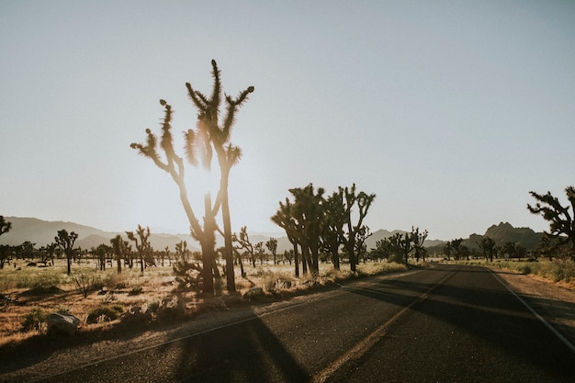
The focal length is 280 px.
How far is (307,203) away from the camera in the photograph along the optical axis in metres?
24.7

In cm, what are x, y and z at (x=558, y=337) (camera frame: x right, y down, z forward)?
(615, 332, 634)

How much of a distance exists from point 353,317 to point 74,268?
2252 inches

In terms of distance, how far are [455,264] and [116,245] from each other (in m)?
64.8

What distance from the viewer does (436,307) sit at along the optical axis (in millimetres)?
10047

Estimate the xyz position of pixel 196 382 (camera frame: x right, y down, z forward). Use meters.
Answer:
(-1.38, 2.89, 4.22)

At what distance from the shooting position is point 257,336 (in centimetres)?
666

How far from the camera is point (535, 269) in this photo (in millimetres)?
27000

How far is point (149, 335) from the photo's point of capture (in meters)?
7.20

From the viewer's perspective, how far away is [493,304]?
1084 cm

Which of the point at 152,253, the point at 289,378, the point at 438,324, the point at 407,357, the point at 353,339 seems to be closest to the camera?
the point at 289,378

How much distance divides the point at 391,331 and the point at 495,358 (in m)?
2.16

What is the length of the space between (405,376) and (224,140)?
13012 mm

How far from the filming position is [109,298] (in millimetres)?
15898

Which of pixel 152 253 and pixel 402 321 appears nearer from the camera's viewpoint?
pixel 402 321

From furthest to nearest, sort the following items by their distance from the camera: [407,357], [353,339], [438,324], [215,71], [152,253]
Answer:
[152,253] → [215,71] → [438,324] → [353,339] → [407,357]

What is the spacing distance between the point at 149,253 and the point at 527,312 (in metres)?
69.2

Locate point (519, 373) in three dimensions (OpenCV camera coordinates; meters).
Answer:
(3.67, 2.88, 4.42)

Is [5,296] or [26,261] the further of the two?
[26,261]

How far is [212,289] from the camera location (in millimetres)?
16219

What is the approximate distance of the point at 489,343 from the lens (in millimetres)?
5891

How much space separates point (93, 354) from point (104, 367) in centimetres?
117
